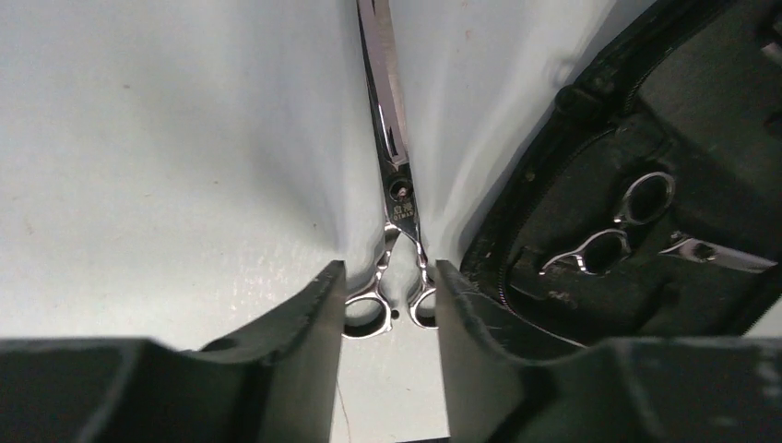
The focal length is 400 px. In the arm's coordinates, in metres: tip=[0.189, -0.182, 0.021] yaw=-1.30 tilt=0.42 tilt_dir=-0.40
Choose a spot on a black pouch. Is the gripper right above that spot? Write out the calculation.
Black pouch: at (647, 174)
Where the gripper would land: (380, 250)
Error right in the picture ≈ 0.116 m
Error up in the picture ≈ 0.023 m
Picture right, in the arm's axes = (cos(yaw), sin(yaw)) = (cos(-1.30), sin(-1.30)) = (0.267, -0.964)
Picture up, in the arm's axes = (-sin(yaw), cos(yaw)) = (0.964, 0.267)
Move = error right * picture right + error up * picture up = 0.116 * (0.267, -0.964) + 0.023 * (0.964, 0.267) = (0.053, -0.106) m
New position = tip + move = (0.189, -0.182) + (0.053, -0.106) = (0.242, -0.288) m
Length of the move = sqrt(0.053^2 + (-0.106)^2) = 0.119 m
Lined up (within 0.02 m)? 0.119 >= 0.02, so no
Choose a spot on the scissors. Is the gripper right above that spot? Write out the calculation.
Scissors: at (400, 209)
Where the gripper would land: (380, 250)
Error right in the picture ≈ 0.008 m
Error up in the picture ≈ 0.018 m
Picture right, in the arm's axes = (cos(yaw), sin(yaw)) = (cos(-1.30), sin(-1.30)) = (0.267, -0.964)
Picture up, in the arm's axes = (-sin(yaw), cos(yaw)) = (0.964, 0.267)
Move = error right * picture right + error up * picture up = 0.008 * (0.267, -0.964) + 0.018 * (0.964, 0.267) = (0.019, -0.003) m
New position = tip + move = (0.189, -0.182) + (0.019, -0.003) = (0.208, -0.185) m
Length of the move = sqrt(0.019^2 + (-0.003)^2) = 0.019 m
Lined up (within 0.02 m)? 0.019 < 0.02, so yes
